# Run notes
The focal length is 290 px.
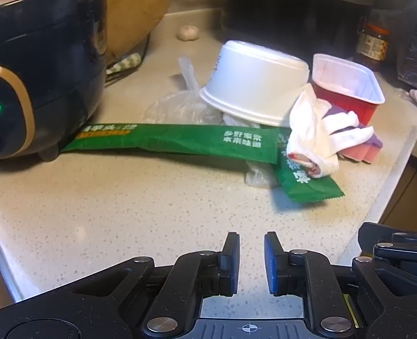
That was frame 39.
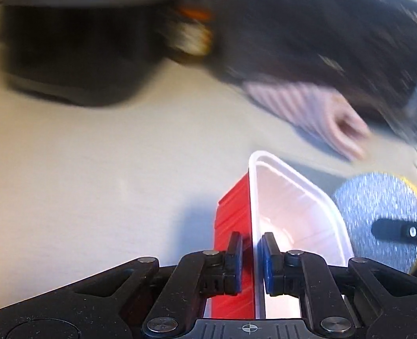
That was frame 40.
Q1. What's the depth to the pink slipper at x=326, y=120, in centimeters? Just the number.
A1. 41

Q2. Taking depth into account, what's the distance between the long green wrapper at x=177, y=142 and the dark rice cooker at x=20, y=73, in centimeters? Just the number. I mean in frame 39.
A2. 18

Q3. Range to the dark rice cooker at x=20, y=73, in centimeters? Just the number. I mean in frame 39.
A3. 22

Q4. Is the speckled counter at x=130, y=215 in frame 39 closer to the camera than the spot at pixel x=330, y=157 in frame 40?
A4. yes

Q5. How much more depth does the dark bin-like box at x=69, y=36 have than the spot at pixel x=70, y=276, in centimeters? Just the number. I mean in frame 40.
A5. 12

